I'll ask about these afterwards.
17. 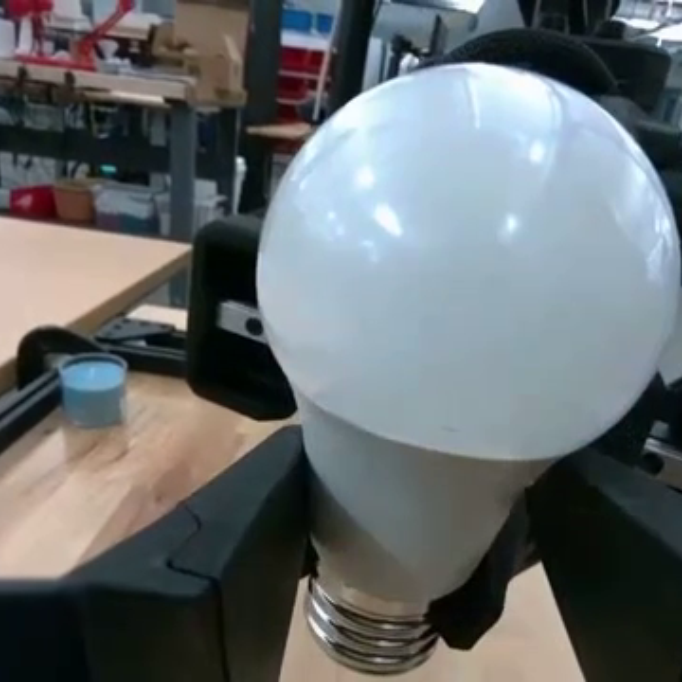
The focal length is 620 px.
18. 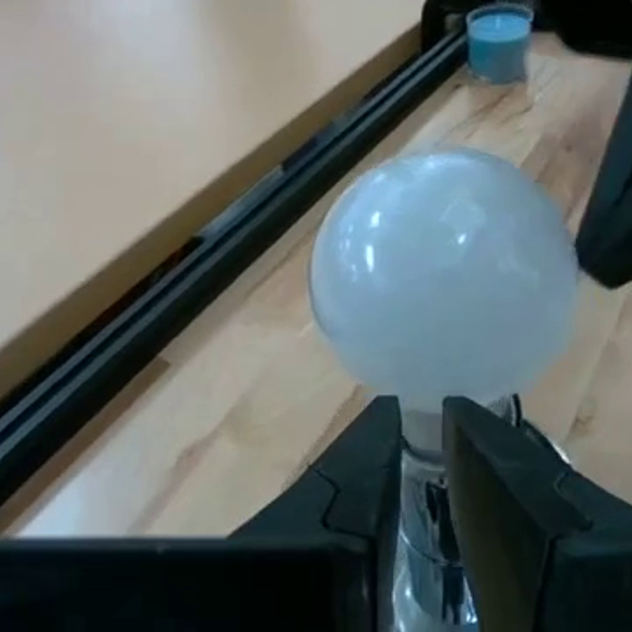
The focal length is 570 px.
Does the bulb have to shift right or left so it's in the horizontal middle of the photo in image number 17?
left
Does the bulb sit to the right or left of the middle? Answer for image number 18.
right
